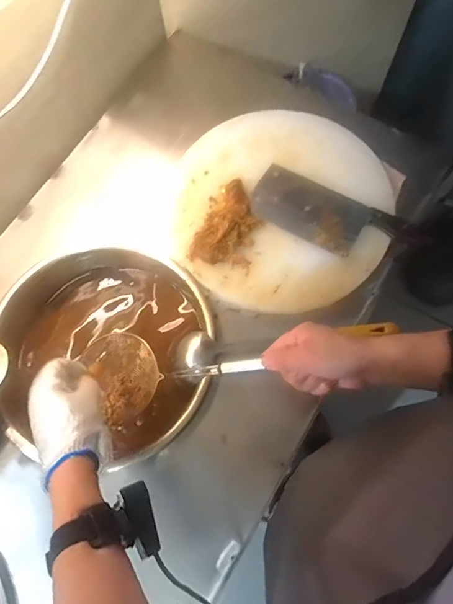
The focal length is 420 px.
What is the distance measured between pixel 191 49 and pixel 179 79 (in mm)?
80

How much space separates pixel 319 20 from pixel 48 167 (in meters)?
0.965

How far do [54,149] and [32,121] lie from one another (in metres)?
0.057

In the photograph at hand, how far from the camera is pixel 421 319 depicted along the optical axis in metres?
1.503

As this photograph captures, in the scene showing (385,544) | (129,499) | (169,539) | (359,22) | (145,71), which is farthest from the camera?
(359,22)

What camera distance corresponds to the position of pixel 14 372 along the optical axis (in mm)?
666

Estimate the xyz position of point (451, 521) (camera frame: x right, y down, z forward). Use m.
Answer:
(0.130, 0.127, 0.241)

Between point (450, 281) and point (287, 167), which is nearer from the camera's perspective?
point (287, 167)

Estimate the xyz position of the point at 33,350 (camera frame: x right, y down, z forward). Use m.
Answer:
(-0.323, 0.082, 0.698)

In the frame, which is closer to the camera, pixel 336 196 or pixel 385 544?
pixel 385 544

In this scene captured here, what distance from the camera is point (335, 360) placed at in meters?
0.437

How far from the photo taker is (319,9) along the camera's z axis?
1.197 metres

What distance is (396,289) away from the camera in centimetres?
144.0

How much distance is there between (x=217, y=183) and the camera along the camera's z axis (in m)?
0.711

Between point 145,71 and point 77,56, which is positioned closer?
point 77,56

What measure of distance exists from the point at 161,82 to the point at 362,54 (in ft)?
2.545

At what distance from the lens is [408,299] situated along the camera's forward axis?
145.3 cm

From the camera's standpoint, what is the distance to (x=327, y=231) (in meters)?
0.660

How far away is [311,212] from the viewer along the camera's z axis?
0.673 meters

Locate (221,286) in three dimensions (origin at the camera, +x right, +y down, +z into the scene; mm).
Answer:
(-7, -24, 652)

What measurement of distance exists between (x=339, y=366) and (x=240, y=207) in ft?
1.108

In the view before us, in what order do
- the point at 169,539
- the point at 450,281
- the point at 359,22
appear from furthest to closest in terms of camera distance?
the point at 450,281 → the point at 359,22 → the point at 169,539

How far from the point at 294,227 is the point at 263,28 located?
0.946 metres
